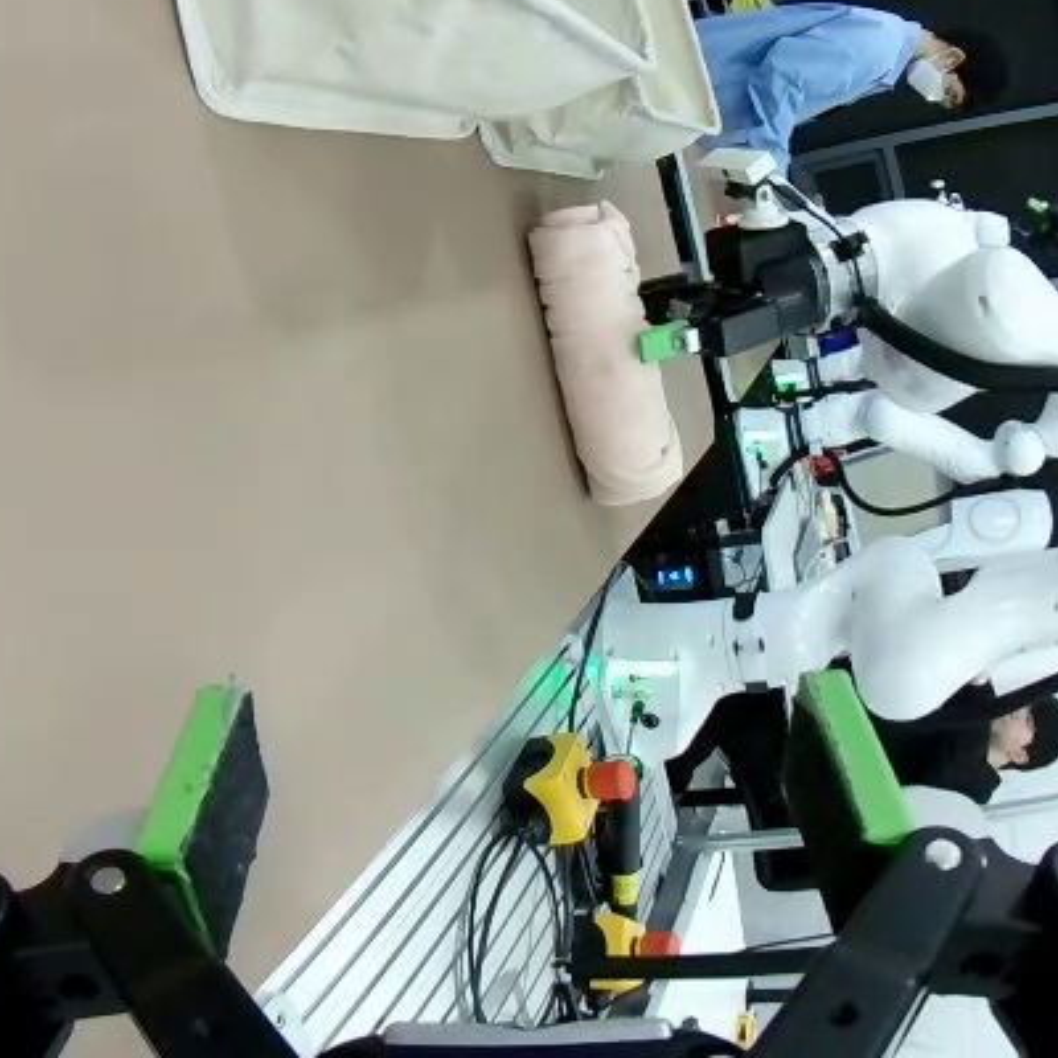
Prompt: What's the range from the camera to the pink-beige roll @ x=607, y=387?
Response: 26.2 in, roughly.

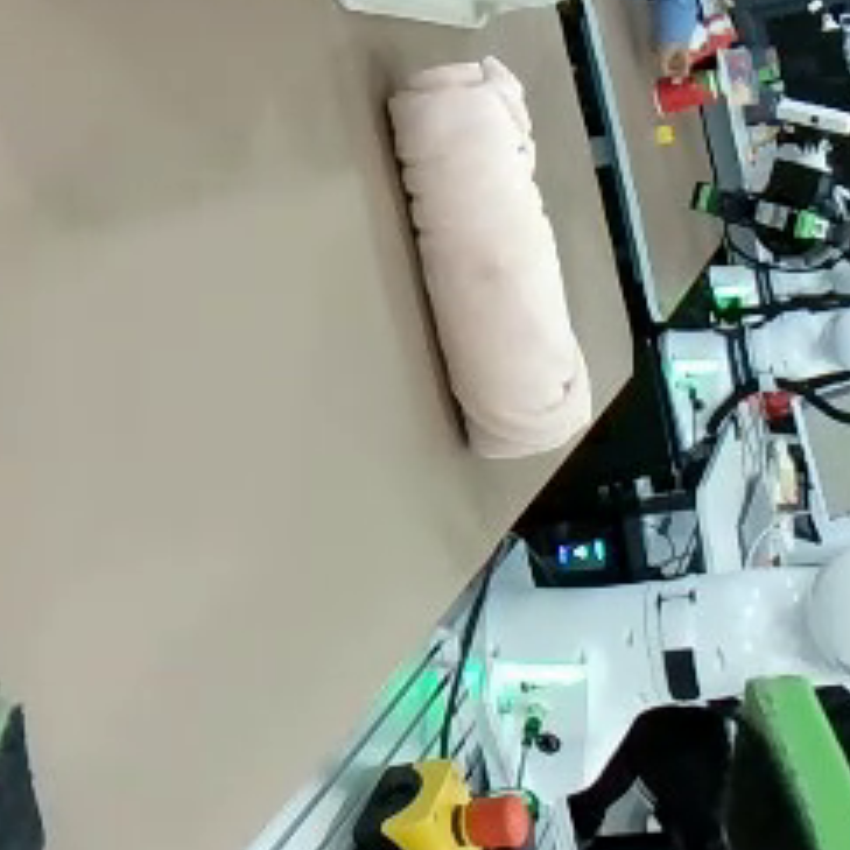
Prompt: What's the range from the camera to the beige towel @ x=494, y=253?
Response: 26.1 in, roughly.

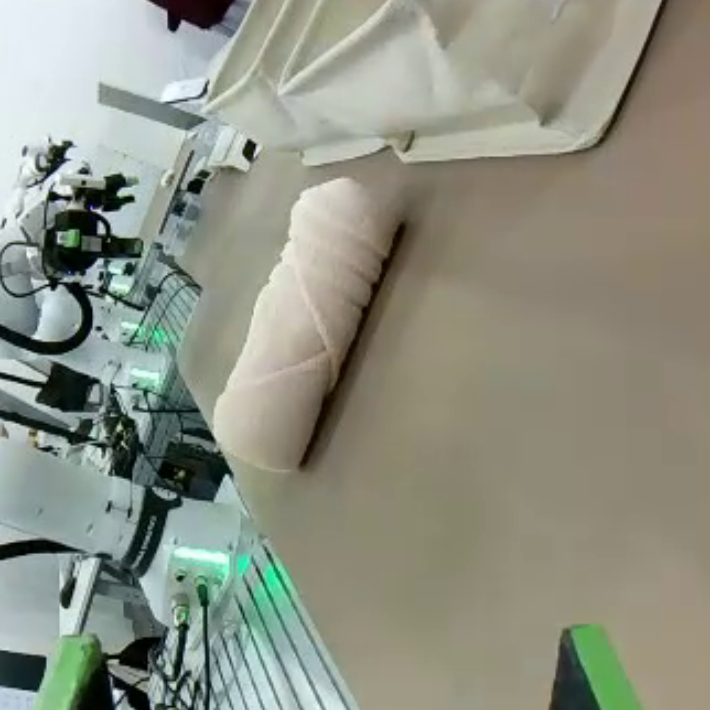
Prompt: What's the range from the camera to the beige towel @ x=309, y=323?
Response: 21.9 in, roughly.

